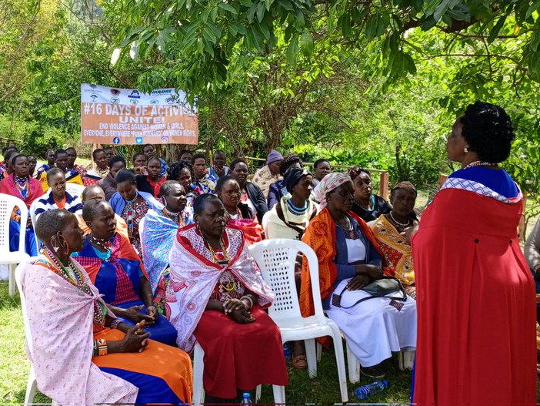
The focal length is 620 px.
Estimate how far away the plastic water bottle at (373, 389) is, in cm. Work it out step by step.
Opposite edges: (354, 396), (388, 381)
Real size ≈ 25.0 cm
Apparent size = √((388 - 354)² + (396 - 381)²) = 37 px
Depth = focal length × real size / apparent size = 620 × 25.0 / 37 = 418.9 cm
